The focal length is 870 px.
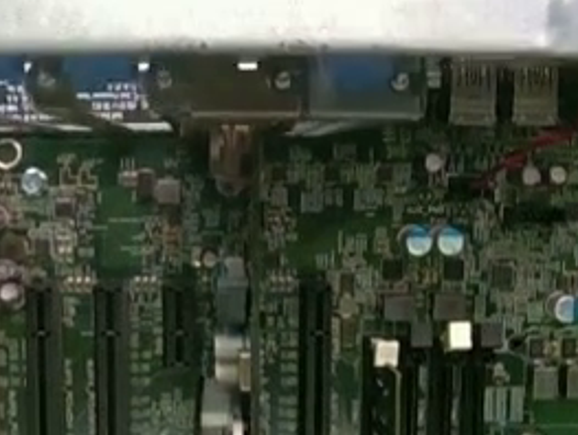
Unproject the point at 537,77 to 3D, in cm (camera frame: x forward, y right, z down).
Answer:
(24.9, 6.9, -3.9)

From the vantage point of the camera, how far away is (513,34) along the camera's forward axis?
0.371 ft

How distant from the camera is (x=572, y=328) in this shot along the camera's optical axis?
10.67 inches

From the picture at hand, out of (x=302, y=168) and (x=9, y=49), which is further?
(x=302, y=168)

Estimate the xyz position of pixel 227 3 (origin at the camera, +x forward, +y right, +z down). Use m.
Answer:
(0.109, -0.008, -0.027)

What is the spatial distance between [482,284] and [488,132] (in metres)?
0.046

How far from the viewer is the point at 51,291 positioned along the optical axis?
25.3 centimetres

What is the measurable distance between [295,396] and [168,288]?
0.051 m

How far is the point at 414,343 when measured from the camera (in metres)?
0.249

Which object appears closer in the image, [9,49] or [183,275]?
[9,49]

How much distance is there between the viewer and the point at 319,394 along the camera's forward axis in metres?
0.264

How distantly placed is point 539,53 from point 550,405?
0.183 meters

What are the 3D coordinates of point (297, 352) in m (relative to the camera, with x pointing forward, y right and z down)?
(0.263, 0.002, 0.041)

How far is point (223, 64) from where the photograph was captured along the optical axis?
14.7 cm

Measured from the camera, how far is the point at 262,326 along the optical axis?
263 millimetres

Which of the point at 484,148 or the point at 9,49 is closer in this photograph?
the point at 9,49

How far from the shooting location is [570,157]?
10.52 inches

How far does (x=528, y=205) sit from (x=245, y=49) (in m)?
0.173

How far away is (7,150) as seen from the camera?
25.4 centimetres

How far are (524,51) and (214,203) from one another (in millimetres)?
157

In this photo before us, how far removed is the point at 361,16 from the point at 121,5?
0.030 metres
